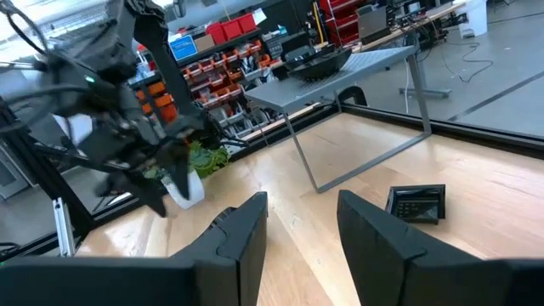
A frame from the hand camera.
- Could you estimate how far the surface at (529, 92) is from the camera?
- ~217.1 cm
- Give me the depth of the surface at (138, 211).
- ~68.1 cm
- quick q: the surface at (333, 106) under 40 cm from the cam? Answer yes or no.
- no
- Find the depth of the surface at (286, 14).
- ~417.8 cm
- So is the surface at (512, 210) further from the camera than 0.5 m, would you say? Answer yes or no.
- no
